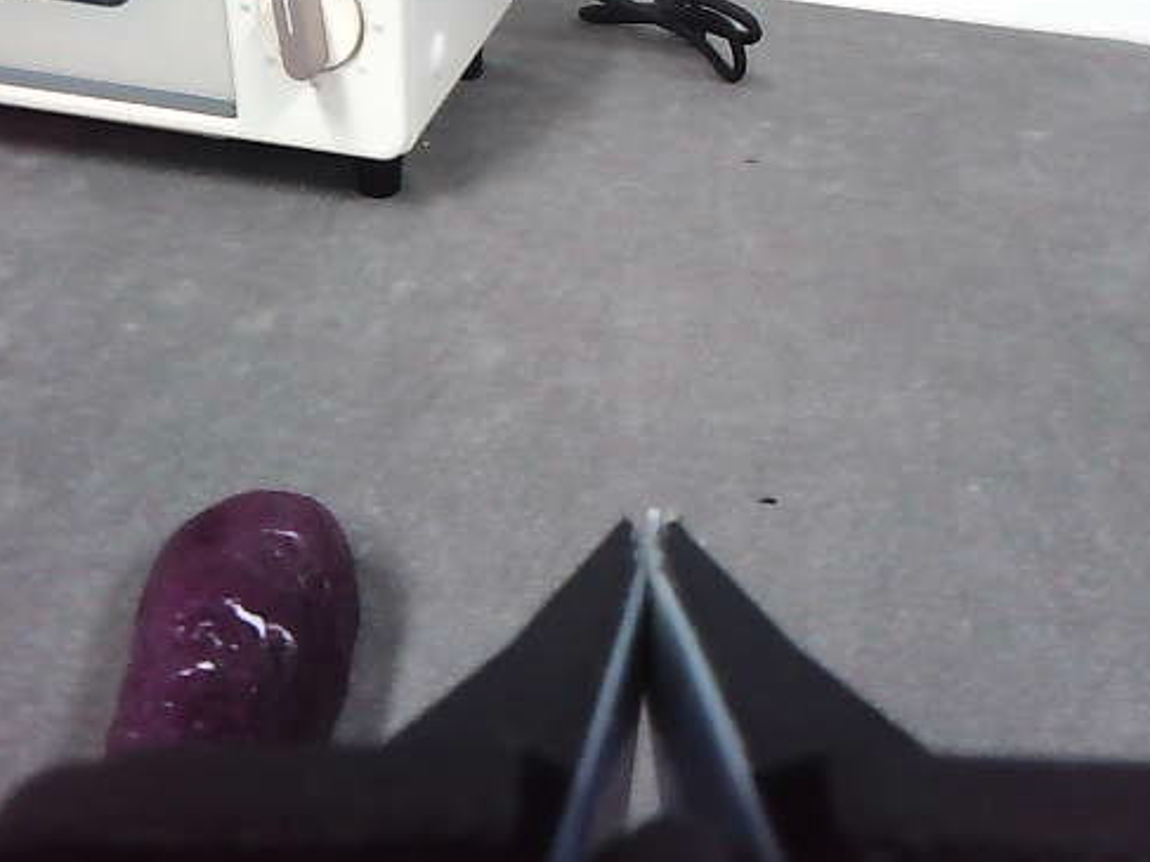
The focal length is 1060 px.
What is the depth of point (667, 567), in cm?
11.3
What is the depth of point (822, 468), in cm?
33.2
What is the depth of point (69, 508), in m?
0.280
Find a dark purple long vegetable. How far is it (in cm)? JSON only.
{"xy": [239, 629], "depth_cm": 20.4}
